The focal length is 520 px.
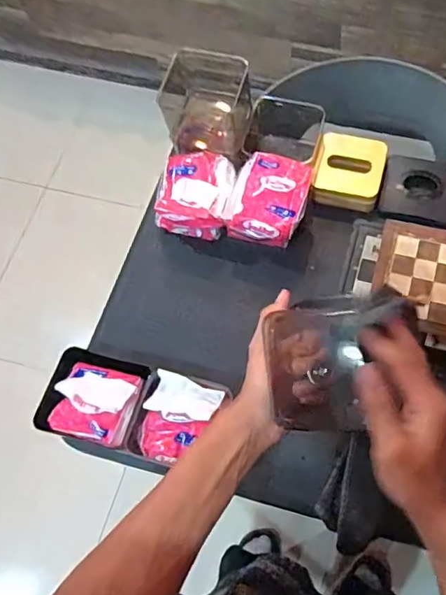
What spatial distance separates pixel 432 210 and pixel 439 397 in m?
0.543

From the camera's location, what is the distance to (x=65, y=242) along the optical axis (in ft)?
6.060

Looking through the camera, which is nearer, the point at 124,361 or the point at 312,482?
the point at 312,482

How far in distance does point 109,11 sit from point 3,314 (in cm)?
103.7

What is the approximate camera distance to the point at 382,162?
2.672 feet

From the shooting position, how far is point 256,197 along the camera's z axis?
77.1 cm

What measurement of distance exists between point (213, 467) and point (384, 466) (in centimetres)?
16.2

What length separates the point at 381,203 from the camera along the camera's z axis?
82.6 cm

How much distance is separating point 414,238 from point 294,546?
0.935 m

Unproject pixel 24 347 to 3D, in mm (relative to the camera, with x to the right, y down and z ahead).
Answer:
(-611, 171, 1752)

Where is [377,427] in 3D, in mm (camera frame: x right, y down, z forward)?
(110, 93, 345)

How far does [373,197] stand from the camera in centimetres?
81.4

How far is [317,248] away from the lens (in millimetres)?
825

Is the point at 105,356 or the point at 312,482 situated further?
the point at 105,356

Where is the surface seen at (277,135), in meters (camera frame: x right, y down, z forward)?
(0.120, -0.321, 1.064)

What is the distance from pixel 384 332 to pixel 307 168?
1.479 ft

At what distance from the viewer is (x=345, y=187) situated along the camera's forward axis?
0.822 metres

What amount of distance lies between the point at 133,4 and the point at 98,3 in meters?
0.121

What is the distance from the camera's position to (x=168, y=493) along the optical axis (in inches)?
17.18

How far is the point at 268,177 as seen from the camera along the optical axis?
0.766 meters
